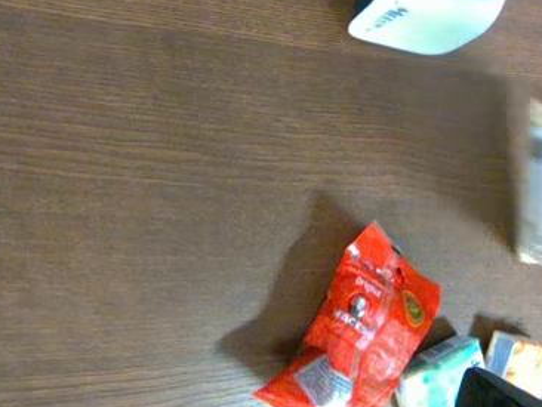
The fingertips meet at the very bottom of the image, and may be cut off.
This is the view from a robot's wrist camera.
**Question:** What's the left-right separation from the fingertips to the packet located at (x=332, y=389)?
**Answer:** right by 7.6 centimetres

**Question:** Along the direction of approach, how far does the packet located at (x=332, y=389) lie ahead of the tips?
**Answer:** 18.4 centimetres

